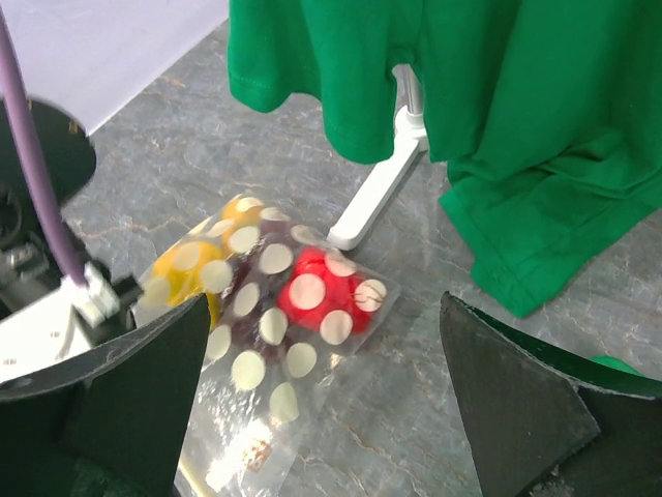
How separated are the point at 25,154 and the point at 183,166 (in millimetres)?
448

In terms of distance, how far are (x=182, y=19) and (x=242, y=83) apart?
0.610 metres

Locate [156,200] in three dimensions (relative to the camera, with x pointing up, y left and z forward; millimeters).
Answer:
(70, 246, 576)

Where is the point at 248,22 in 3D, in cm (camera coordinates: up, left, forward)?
(12.0, 4.3, 21.3)

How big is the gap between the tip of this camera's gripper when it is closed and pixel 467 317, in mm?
51

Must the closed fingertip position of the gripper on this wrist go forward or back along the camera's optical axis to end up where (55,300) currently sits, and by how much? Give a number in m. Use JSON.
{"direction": "forward", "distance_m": 0.048}

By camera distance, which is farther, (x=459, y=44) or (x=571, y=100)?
(x=571, y=100)

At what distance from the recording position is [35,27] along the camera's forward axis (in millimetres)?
606

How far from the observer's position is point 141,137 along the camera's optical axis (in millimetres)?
644

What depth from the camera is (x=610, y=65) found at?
0.288 meters

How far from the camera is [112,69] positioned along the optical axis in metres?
0.704

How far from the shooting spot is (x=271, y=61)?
0.230 meters

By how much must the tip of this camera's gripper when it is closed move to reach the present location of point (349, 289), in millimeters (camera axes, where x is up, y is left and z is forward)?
(-17, -21, 231)

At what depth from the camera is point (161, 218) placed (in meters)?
0.557

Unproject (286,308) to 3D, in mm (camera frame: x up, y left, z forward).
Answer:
(-55, 41, 382)

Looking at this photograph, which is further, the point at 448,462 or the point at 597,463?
the point at 448,462

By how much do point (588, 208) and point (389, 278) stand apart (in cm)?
20.4

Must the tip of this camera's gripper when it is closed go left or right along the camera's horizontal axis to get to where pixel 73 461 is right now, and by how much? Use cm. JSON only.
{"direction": "left", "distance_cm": 4.3}

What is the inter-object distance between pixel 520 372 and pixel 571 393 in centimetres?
1.9

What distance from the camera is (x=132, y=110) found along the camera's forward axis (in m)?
0.678

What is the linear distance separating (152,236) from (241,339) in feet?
0.815

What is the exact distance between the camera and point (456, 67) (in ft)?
0.863

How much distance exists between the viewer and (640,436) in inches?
2.14

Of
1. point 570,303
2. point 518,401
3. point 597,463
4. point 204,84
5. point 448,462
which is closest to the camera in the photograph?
point 597,463

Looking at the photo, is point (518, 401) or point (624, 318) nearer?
point (518, 401)

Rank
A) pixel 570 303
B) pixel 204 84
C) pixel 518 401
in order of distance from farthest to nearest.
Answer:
pixel 204 84 > pixel 570 303 > pixel 518 401

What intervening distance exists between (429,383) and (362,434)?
0.079 meters
